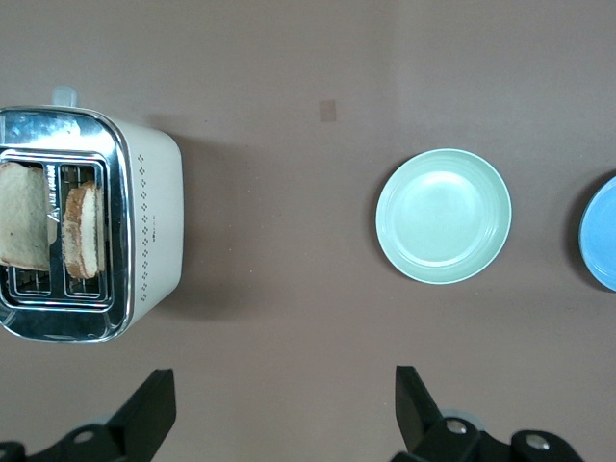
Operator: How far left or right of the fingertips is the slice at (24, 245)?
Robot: 11.1 inches to the left or so.
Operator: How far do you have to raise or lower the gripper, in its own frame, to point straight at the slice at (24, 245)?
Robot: Go 1.3 inches up.
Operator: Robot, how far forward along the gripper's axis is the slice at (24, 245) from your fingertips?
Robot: Roughly 8.4 inches.
